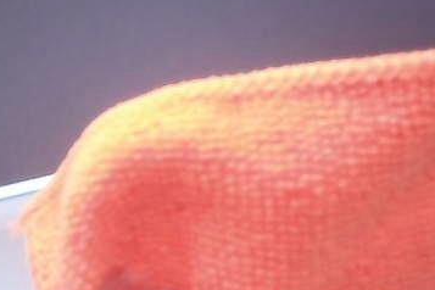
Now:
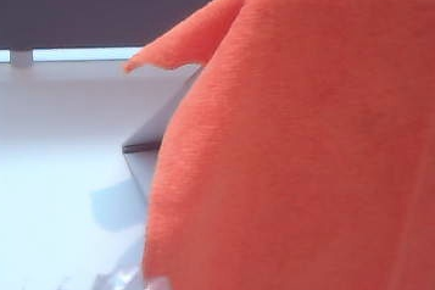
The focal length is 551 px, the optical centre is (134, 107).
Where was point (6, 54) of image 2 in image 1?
out of view
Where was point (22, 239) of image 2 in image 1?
out of view
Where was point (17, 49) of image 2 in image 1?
out of view
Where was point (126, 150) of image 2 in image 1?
out of view
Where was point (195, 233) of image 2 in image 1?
out of view
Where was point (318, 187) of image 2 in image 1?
out of view
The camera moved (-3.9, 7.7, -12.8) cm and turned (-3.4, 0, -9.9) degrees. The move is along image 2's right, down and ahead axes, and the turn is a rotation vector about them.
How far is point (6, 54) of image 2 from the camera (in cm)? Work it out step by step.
In image 1: out of view, so can't triangulate
Depth by eye ≈ 57.7 cm
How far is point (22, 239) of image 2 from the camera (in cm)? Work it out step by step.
In image 1: out of view, so can't triangulate
Depth by eye ≈ 39.5 cm
